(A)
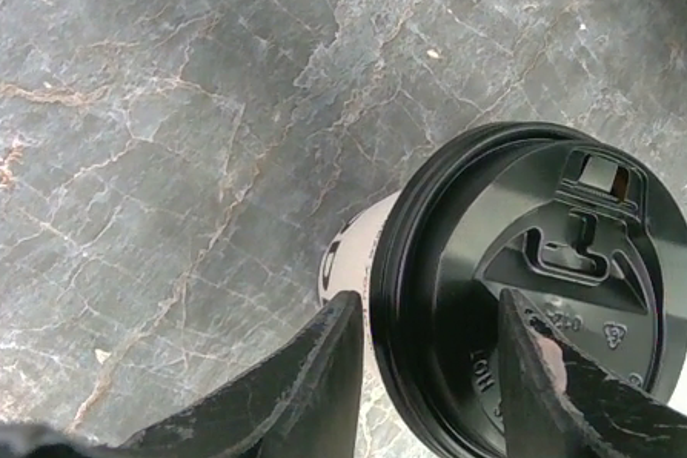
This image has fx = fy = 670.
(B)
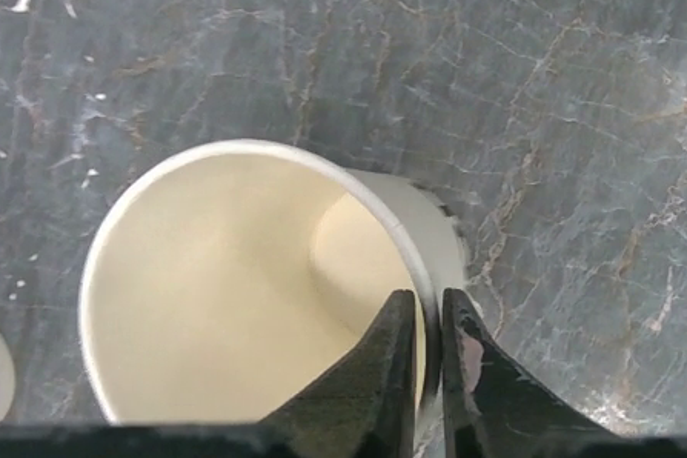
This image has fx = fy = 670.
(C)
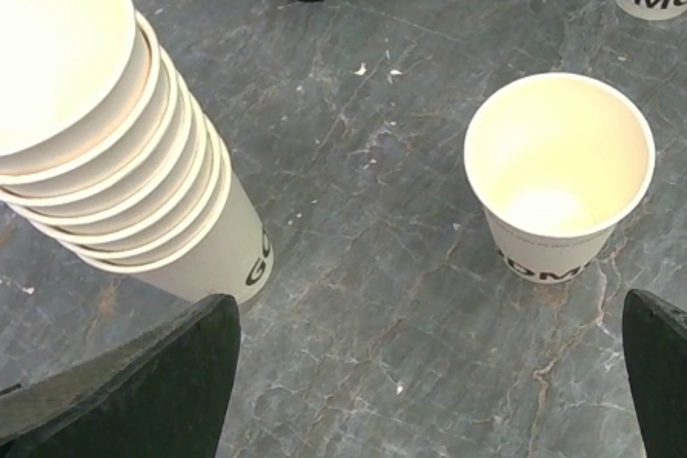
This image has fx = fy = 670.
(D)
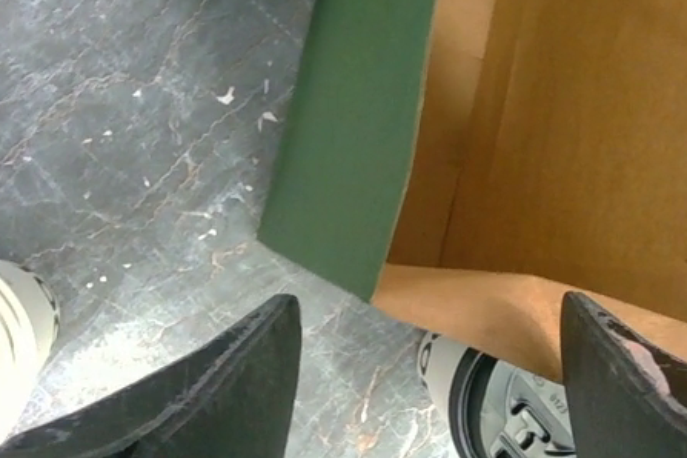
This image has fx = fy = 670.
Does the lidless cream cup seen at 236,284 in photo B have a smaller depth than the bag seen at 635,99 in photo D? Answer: Yes
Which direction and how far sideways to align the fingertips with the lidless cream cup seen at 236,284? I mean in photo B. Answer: 2.2 in left
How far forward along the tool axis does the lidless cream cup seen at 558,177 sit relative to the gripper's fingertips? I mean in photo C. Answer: About 7.3 in
